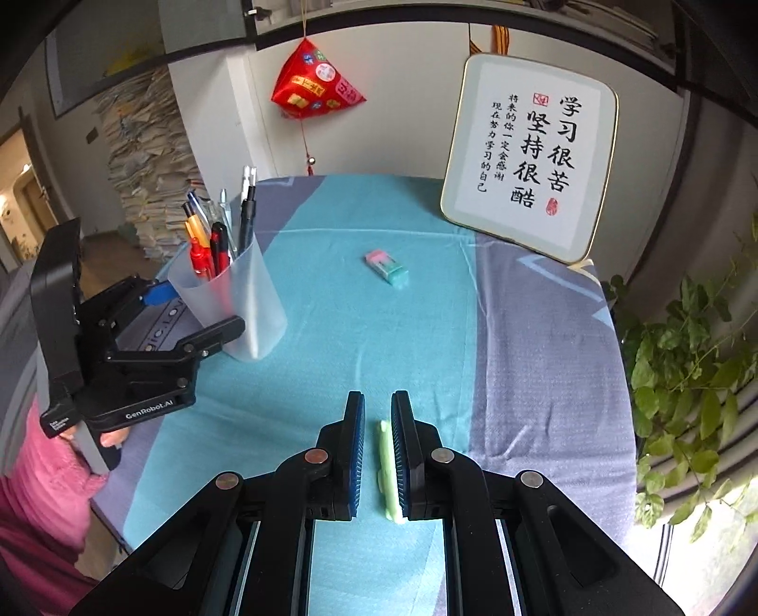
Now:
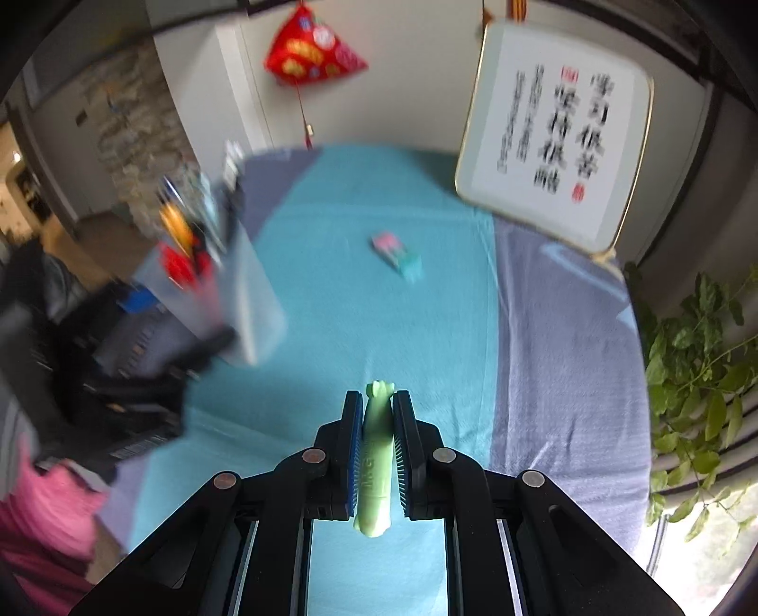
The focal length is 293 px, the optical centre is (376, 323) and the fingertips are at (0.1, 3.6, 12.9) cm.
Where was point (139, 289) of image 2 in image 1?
[160, 284]
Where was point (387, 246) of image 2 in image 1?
[378, 260]
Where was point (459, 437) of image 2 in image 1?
[440, 419]
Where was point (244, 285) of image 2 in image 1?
[256, 285]
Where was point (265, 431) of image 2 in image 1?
[263, 415]
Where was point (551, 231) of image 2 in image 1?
[529, 244]
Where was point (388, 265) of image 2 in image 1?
[378, 276]
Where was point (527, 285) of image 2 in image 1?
[504, 289]
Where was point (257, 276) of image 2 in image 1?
[266, 279]
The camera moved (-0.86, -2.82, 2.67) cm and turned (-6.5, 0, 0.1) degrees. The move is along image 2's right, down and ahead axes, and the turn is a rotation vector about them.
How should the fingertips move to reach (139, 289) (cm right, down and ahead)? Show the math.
Same point in image 1: (160, 284)
Lens distortion: noticeable, but triangulation still works here
Without the rotation = (160, 284) rotated by (6.5, 0, -0.1) degrees = (155, 250)
Disparity in y = 250 - 289 = -39 px
Pixels from centre = 250 - 323 = -73 px
Depth = (focal length · move down - pixels from centre · move ahead) / disparity = (293 · (-2.82) - (-73) · 2.67) / (-39) = (-826.26 - (-194.91)) / (-39) = -631.35 / (-39) = 16.2 cm
Right of the camera ≈ -17.4 cm
Down from the camera ≈ -2.5 cm
Offset = (right, down, depth) - fingertips = (-17.4, -2.5, 16.2) - (0.1, 3.6, 12.9) = (-17.5, -6.1, 3.3) cm
Between the fingers? no
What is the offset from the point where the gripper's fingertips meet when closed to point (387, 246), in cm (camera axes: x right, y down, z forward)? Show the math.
Same point in image 1: (378, 260)
Lens distortion: small
Without the rotation = (378, 260) rotated by (6.5, 0, -0.1) degrees = (378, 224)
Disparity in y = 224 - 246 = -22 px
Pixels from centre = 224 - 323 = -99 px
Depth = (focal length · move down - pixels from centre · move ahead) / disparity = (293 · (-2.82) - (-99) · 2.67) / (-22) = (-826.26 - (-264.33)) / (-22) = -561.93 / (-22) = 25.5 cm
Right of the camera ≈ 0.9 cm
Down from the camera ≈ -6.9 cm
Offset = (right, down, depth) - fingertips = (0.9, -6.9, 25.5) - (0.1, 3.6, 12.9) = (0.8, -10.5, 12.6) cm
Between the fingers? no
